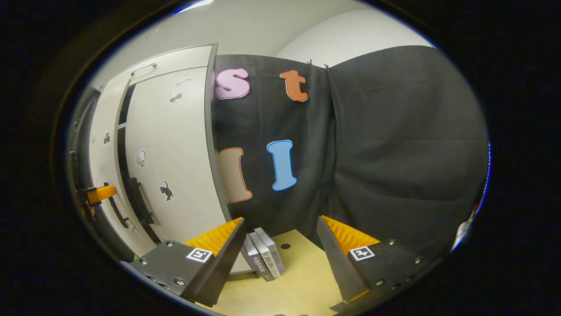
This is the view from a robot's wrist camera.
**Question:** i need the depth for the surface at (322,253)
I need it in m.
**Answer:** 0.593 m

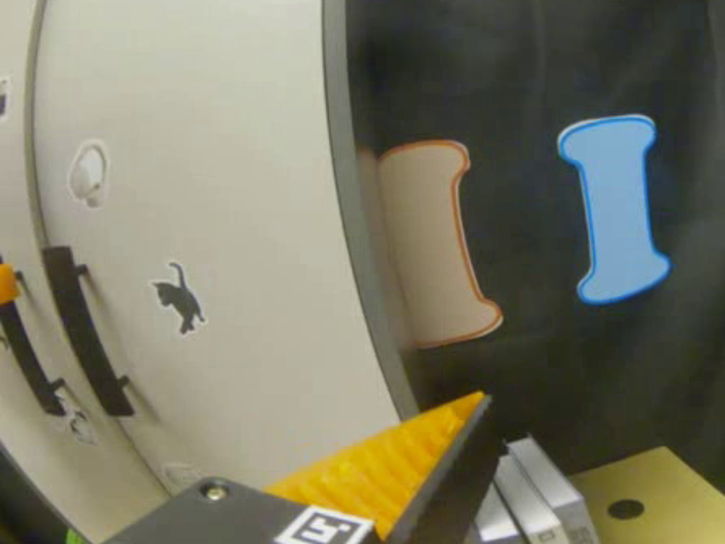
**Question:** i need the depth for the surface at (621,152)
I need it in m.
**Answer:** 0.632 m

